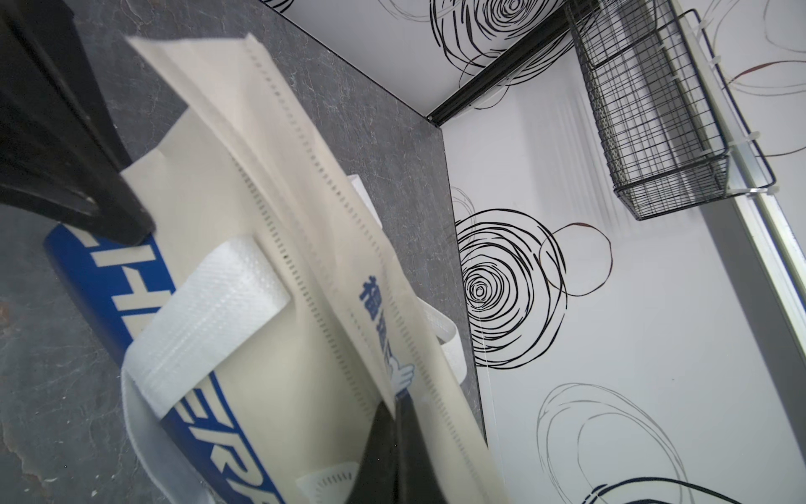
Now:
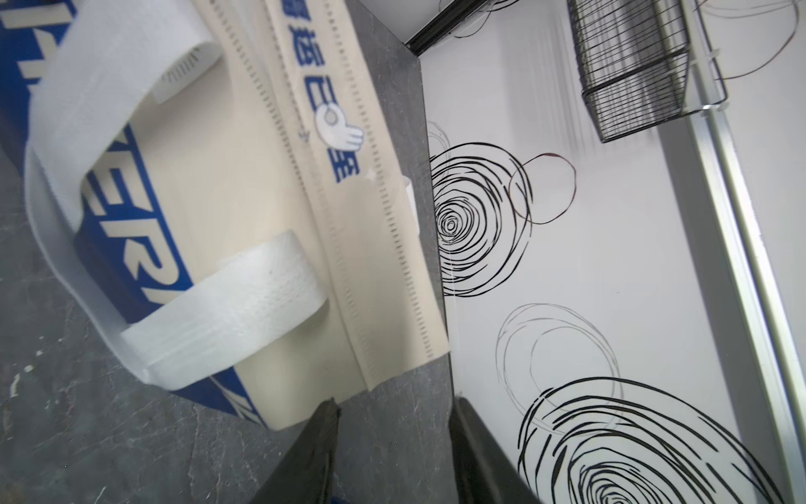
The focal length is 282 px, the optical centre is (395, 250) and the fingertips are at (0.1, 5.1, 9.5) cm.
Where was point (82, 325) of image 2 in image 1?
[132, 458]
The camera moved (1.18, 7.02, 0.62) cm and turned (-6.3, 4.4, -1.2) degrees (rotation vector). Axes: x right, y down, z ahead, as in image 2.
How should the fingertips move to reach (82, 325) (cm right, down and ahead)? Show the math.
Match in image 1: (132, 458)
Lens distortion: small, but non-square pixels can throw off triangulation
Depth by eye ~ 21.4 cm
Right of the camera ~ -23.8 cm
Down from the camera ~ 5.3 cm
Offset = (right, down, depth) - fingertips = (-23.8, 5.3, 21.4) - (0.1, 5.1, 9.5) = (-23.9, 0.2, 11.9) cm
If I closed now, would that point be between the fingertips? no
